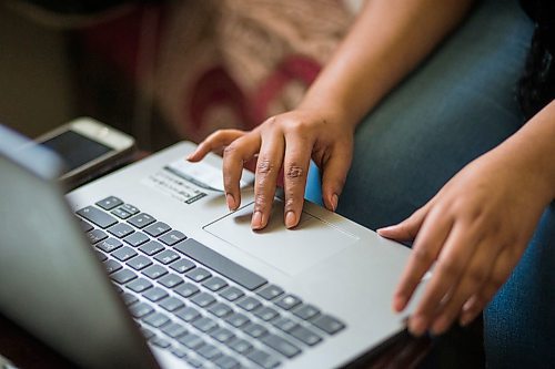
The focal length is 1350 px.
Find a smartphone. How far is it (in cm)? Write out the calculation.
Pixel: (88, 149)
Edges: (36, 141), (134, 150)
Apparent span = √((134 − 36)² + (150 − 141)²) = 98 px
True span ≈ 9.3 cm
Depth = focal length × true span ÷ apparent span = 1350 × 9.3 ÷ 98 = 128.1 cm
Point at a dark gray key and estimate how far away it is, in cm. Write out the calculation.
Pixel: (220, 264)
Edges: (179, 243), (261, 285)
Apparent span = √((261 − 179)² + (285 − 243)²) = 92 px
True span ≈ 7.2 cm
Depth = focal length × true span ÷ apparent span = 1350 × 7.2 ÷ 92 = 105.7 cm
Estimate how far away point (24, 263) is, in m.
0.918
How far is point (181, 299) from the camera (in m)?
1.014
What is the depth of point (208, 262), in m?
1.052
